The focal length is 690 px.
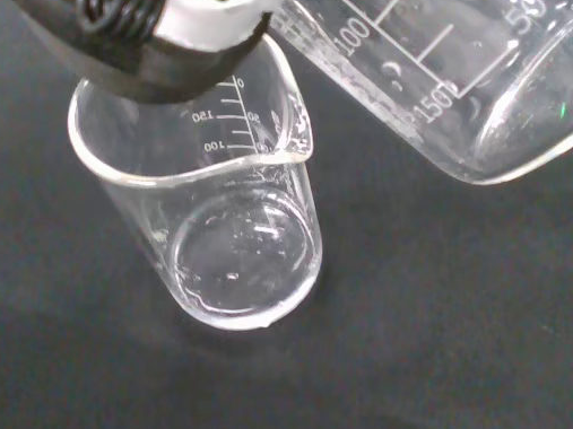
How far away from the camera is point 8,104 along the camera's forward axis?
1.170 ft

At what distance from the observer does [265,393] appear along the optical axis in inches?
9.80

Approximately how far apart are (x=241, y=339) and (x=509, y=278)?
0.337ft

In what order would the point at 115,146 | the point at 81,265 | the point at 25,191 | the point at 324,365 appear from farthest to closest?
the point at 25,191, the point at 81,265, the point at 324,365, the point at 115,146

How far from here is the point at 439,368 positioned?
244mm

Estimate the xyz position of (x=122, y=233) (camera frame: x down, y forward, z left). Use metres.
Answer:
(0.008, 0.299, 0.071)

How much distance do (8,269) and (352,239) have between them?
0.147m

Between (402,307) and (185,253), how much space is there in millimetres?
83

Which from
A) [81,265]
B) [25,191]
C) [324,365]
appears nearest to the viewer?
[324,365]

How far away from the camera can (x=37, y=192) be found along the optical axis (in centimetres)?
32.0

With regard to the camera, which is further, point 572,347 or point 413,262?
point 413,262

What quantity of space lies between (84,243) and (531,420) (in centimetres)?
19.0

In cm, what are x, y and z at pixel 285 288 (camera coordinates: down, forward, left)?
(2.8, 26.4, 0.0)

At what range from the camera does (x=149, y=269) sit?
0.286m

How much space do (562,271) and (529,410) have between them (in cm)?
5.5

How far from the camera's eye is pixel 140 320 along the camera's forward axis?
27.4 cm

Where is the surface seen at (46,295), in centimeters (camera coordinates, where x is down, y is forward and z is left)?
(3.3, 28.7, 9.9)

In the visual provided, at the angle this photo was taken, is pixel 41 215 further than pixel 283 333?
Yes

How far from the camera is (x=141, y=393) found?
0.841 feet

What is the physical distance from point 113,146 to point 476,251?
0.463ft

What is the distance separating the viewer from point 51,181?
322mm

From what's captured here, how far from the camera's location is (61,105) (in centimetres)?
35.0
